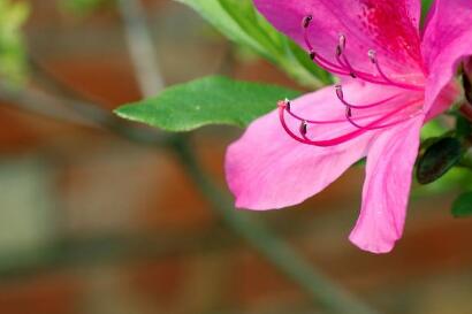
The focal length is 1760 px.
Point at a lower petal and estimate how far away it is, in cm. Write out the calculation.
Pixel: (291, 159)
Opposite edges: (234, 193), (381, 93)
Size in pixels = √((381 - 234)² + (193 - 93)²) = 178 px
True size ≈ 2.9 cm
Depth = focal length · true size / size in pixels = 1760 · 2.9 / 178 = 28.7 cm
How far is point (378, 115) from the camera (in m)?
0.299
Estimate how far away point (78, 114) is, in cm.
44.5
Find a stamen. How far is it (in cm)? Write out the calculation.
Pixel: (349, 119)
Opposite edges: (286, 131), (418, 113)
Size in pixels = √((418 - 286)² + (131 - 113)²) = 133 px
True size ≈ 2.2 cm
Depth = focal length · true size / size in pixels = 1760 · 2.2 / 133 = 29.1 cm
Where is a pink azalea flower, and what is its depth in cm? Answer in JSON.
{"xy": [357, 51], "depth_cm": 30.3}
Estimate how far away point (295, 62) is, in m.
0.316
